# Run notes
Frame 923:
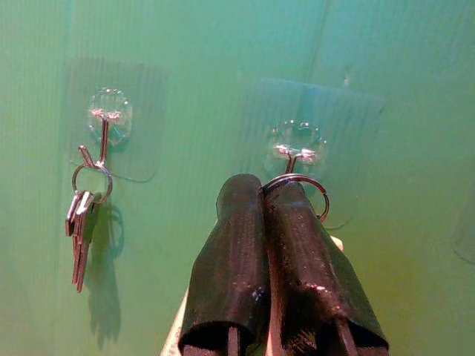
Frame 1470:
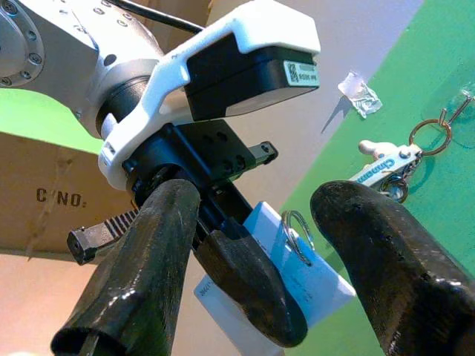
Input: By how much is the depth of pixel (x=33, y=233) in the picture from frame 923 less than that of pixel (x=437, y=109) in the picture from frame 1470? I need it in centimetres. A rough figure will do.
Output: 6
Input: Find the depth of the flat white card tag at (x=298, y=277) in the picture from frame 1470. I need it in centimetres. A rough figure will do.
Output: 11
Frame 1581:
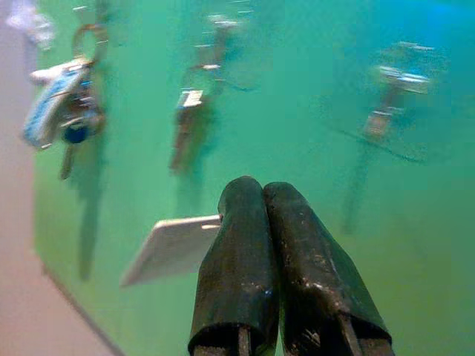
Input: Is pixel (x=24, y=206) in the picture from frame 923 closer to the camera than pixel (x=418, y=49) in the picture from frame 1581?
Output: No
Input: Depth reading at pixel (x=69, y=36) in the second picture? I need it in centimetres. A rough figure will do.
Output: 15
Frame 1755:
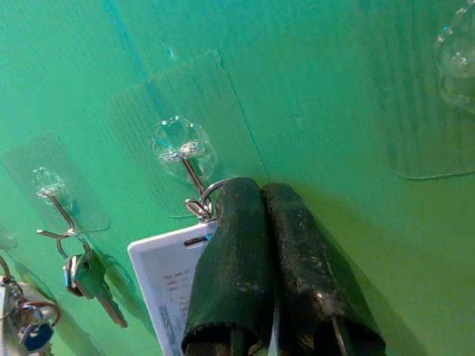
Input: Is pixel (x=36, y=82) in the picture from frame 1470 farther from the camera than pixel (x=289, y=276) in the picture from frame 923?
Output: Yes
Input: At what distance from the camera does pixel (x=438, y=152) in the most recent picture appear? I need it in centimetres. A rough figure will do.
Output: 8
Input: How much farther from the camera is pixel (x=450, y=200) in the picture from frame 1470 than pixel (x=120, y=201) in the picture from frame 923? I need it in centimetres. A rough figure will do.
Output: 6
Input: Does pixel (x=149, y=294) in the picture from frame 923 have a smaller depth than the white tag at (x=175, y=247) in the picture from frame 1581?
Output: No
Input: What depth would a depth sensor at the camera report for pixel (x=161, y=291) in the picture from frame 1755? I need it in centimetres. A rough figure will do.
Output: 11
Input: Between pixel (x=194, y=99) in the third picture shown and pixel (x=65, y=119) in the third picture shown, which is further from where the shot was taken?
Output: pixel (x=65, y=119) in the third picture shown
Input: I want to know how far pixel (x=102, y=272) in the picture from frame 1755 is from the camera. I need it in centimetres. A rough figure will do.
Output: 18
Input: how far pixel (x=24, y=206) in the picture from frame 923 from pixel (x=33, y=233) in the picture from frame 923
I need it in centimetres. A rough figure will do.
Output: 2
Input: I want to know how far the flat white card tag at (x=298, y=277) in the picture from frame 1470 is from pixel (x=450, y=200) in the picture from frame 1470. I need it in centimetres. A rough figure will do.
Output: 18
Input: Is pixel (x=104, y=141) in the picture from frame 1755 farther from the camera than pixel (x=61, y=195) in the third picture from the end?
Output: No
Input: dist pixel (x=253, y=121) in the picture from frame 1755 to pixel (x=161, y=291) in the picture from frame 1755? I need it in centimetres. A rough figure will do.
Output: 7
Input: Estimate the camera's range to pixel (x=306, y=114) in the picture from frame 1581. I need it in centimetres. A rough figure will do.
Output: 15
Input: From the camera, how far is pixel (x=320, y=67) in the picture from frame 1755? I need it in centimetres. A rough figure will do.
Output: 8
